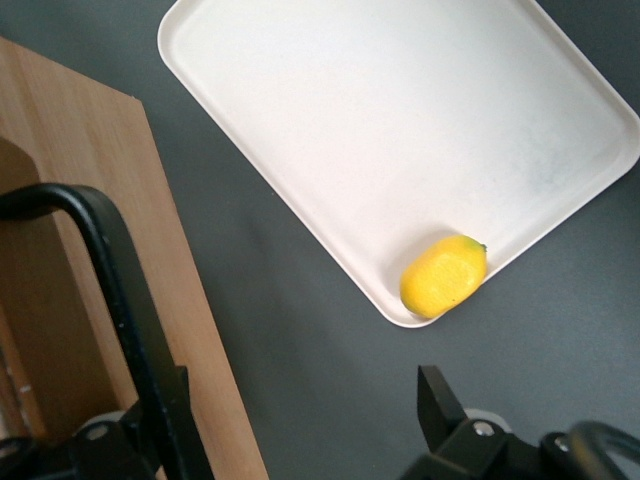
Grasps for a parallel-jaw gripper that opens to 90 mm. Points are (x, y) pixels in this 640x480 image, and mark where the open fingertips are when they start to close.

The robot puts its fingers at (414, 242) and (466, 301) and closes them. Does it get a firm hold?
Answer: Yes

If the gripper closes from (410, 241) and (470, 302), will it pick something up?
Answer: Yes

